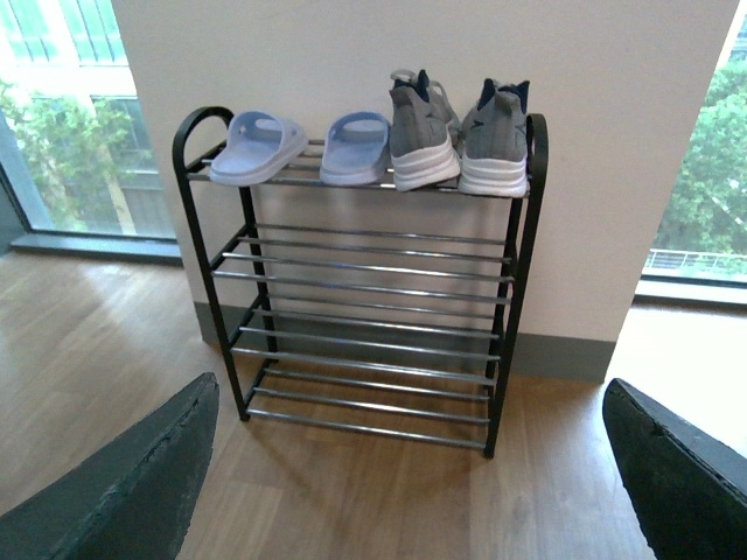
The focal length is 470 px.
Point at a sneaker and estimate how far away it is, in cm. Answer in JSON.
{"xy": [494, 128], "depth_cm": 53.4}
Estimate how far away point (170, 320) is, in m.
1.269
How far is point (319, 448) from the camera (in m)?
0.895
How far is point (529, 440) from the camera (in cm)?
89.0
